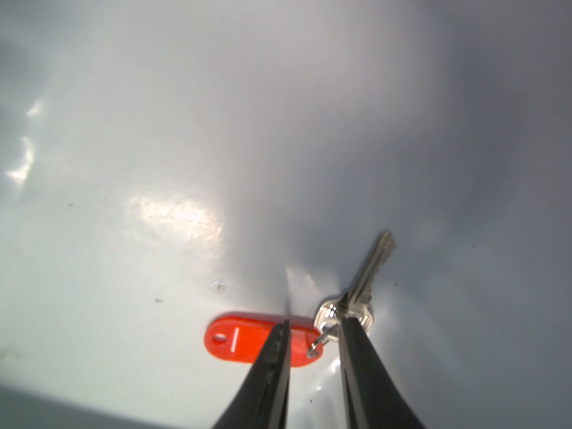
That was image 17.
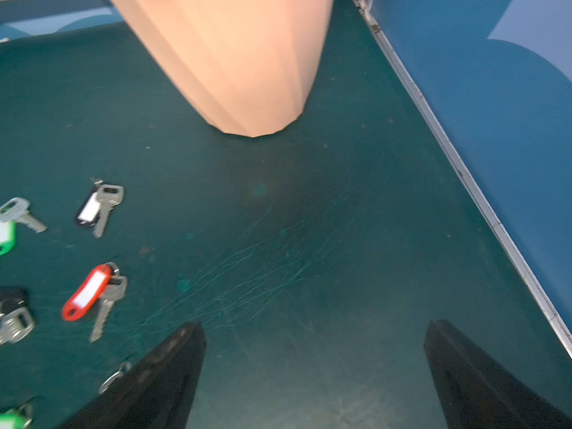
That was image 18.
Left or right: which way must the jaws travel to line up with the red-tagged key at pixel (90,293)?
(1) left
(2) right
1

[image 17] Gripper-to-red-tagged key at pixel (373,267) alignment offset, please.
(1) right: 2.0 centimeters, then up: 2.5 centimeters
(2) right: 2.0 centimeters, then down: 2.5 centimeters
1

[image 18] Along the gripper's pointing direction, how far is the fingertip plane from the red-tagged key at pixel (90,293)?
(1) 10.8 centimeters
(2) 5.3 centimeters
1

